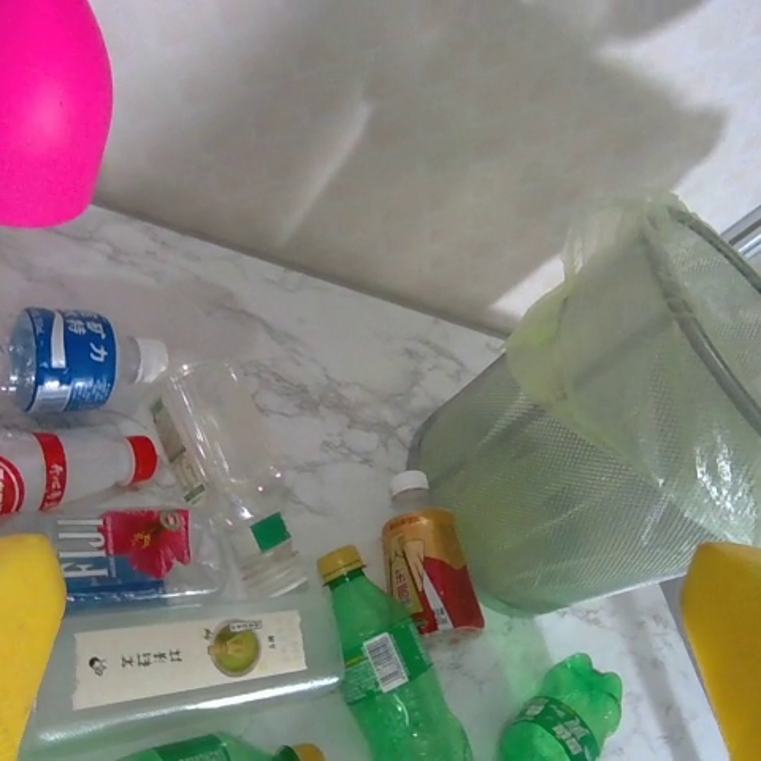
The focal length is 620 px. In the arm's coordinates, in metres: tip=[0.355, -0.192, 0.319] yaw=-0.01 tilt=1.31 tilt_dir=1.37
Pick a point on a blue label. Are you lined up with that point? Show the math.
Blue label: pixel (76, 341)
Where the gripper would land if lowered straight down: below the image
Gap right in the image ~ -0.048 m
Gap up in the image ~ 0.217 m
Image right, in the arm's axes = (cos(yaw), sin(yaw)) = (cos(-0.01), sin(-0.01)) = (1.000, -0.010)
Image up, in the arm's axes = (-sin(yaw), cos(yaw)) = (0.010, 1.000)
Move = gap right * image right + gap up * image up = -0.048 * (1.000, -0.010) + 0.217 * (0.010, 1.000) = (-0.046, 0.217) m
New position = tip + move = (0.355, -0.192) + (-0.046, 0.217) = (0.309, 0.025) m
Length of the move = sqrt((-0.046)**2 + 0.217**2) = 0.222 m
Lined up (within 0.02 m)? 0.222 >= 0.02, so no
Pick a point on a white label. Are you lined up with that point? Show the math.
White label: pixel (157, 658)
Where the gripper would land if lowered straight down: below the image
Gap right in the image ~ 0.045 m
Gap up in the image ~ 0.056 m
Image right, in the arm's axes = (cos(yaw), sin(yaw)) = (cos(-0.01), sin(-0.01)) = (1.000, -0.010)
Image up, in the arm's axes = (-sin(yaw), cos(yaw)) = (0.010, 1.000)
Move = gap right * image right + gap up * image up = 0.045 * (1.000, -0.010) + 0.056 * (0.010, 1.000) = (0.046, 0.056) m
New position = tip + move = (0.355, -0.192) + (0.046, 0.056) = (0.401, -0.136) m
Length of the move = sqrt(0.046**2 + 0.056**2) = 0.072 m
Lined up (within 0.02 m)? 0.072 >= 0.02, so no
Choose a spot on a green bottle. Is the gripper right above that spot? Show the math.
Green bottle: pixel (393, 696)
Where the gripper would land if lowered straight down: below the image
Gap right in the image ~ 0.195 m
Gap up in the image ~ 0.066 m
Image right, in the arm's axes = (cos(yaw), sin(yaw)) = (cos(-0.01), sin(-0.01)) = (1.000, -0.010)
Image up, in the arm's axes = (-sin(yaw), cos(yaw)) = (0.010, 1.000)
Move = gap right * image right + gap up * image up = 0.195 * (1.000, -0.010) + 0.066 * (0.010, 1.000) = (0.196, 0.064) m
New position = tip + move = (0.355, -0.192) + (0.196, 0.064) = (0.551, -0.128) m
Length of the move = sqrt(0.196**2 + 0.064**2) = 0.206 m
Lined up (within 0.02 m)? 0.206 >= 0.02, so no
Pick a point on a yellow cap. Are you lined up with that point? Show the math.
Yellow cap: pixel (341, 562)
Where the gripper would land if lowered straight down: below the image
Gap right in the image ~ 0.160 m
Gap up in the image ~ 0.147 m
Image right, in the arm's axes = (cos(yaw), sin(yaw)) = (cos(-0.01), sin(-0.01)) = (1.000, -0.010)
Image up, in the arm's axes = (-sin(yaw), cos(yaw)) = (0.010, 1.000)
Move = gap right * image right + gap up * image up = 0.160 * (1.000, -0.010) + 0.147 * (0.010, 1.000) = (0.161, 0.145) m
New position = tip + move = (0.355, -0.192) + (0.161, 0.145) = (0.516, -0.047) m
Length of the move = sqrt(0.161**2 + 0.145**2) = 0.217 m
Lined up (within 0.02 m)? 0.217 >= 0.02, so no
